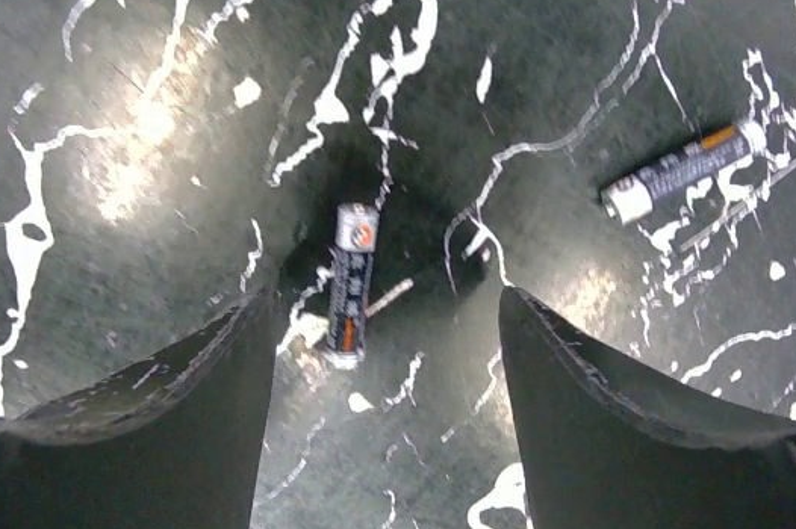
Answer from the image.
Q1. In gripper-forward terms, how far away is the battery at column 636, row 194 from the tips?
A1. 2.2 cm.

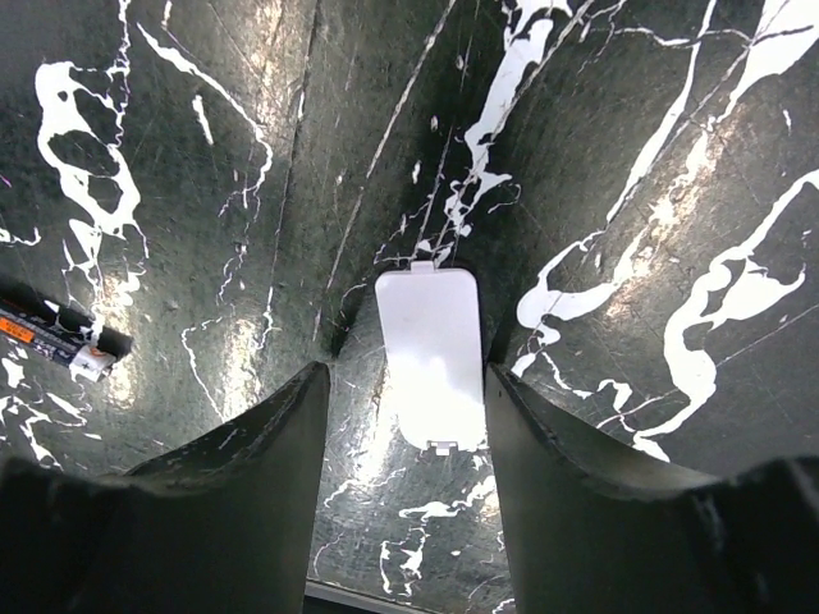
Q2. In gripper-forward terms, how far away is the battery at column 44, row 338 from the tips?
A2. 1.3 cm.

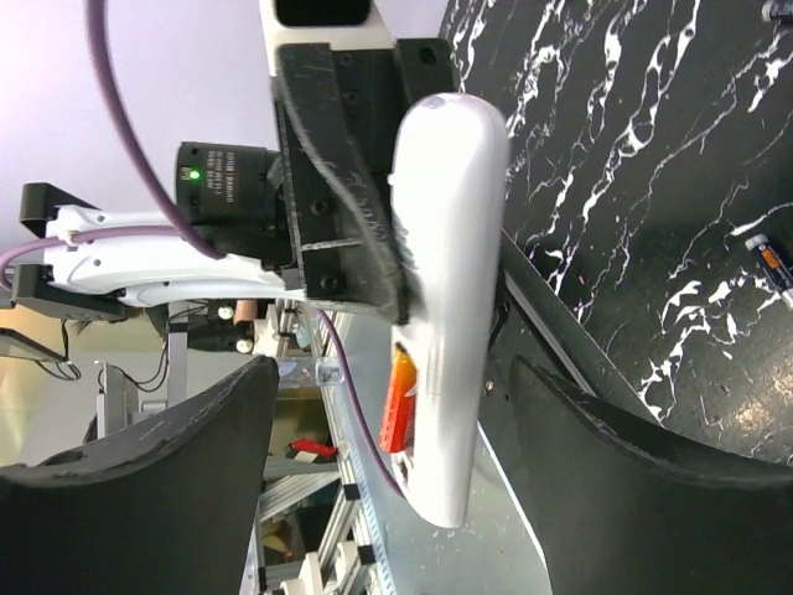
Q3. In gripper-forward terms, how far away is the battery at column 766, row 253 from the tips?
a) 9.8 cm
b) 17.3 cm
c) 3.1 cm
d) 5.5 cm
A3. a

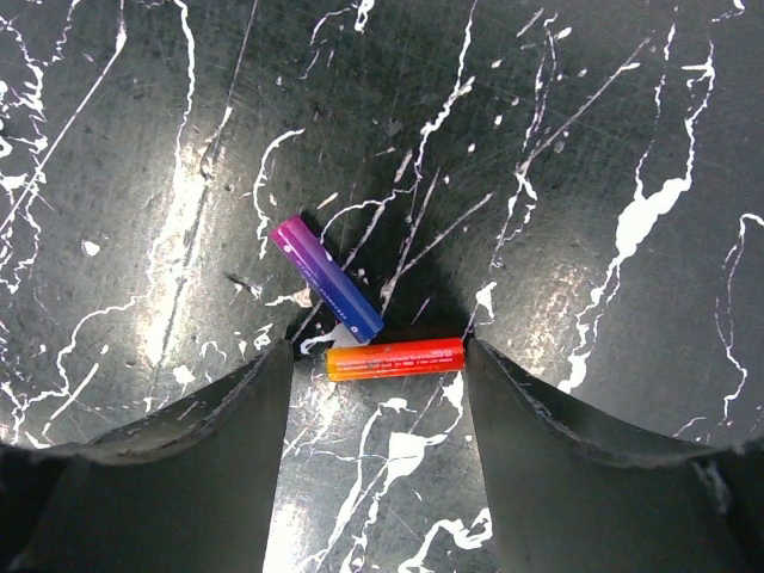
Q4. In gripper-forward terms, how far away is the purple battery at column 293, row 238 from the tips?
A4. 1.6 cm.

